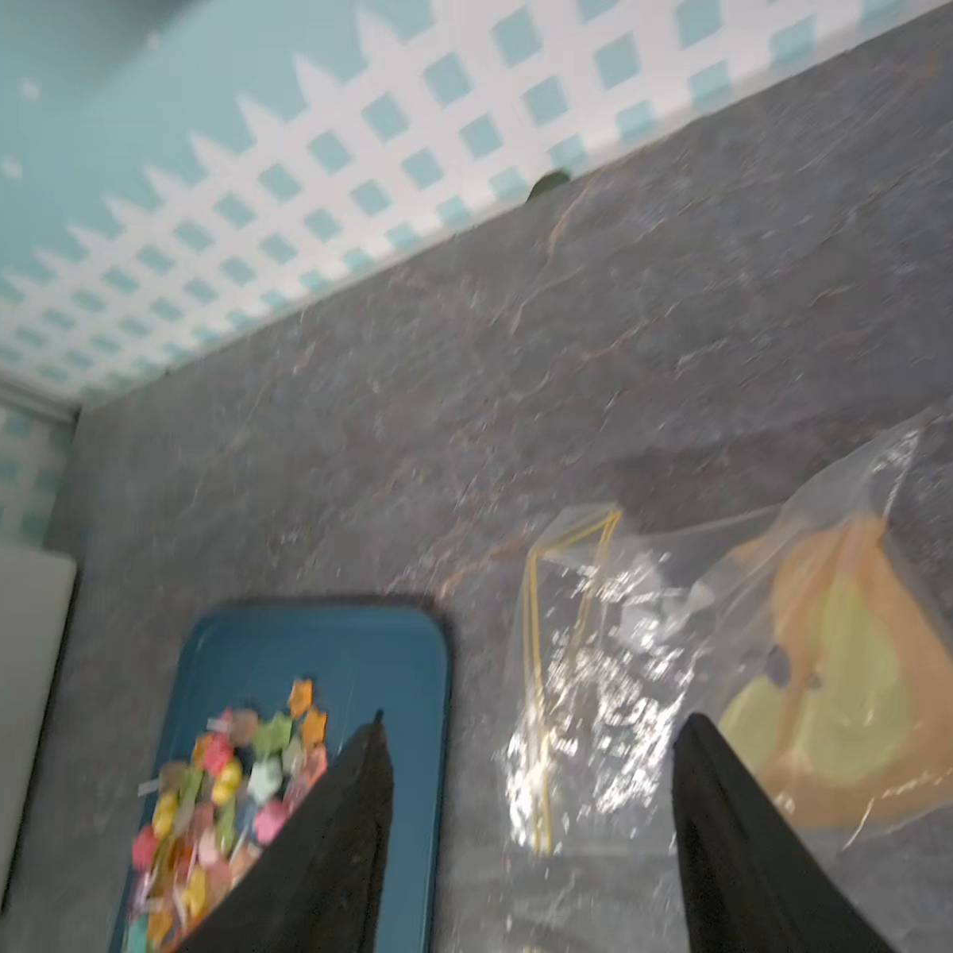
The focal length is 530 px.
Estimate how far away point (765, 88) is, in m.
0.387
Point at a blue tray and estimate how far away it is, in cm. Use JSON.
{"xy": [371, 653], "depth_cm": 37.6}
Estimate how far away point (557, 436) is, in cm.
37.1
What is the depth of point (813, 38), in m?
0.404
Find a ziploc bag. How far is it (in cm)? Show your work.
Pixel: (762, 620)
Edges: (517, 718), (935, 613)
Size in the image = sqrt((935 - 517)**2 + (718 - 613)**2) = 431 px
True size ~ 22.1 cm
Depth = focal length * true size / size in the image = 530 * 22.1 / 431 = 27.2 cm
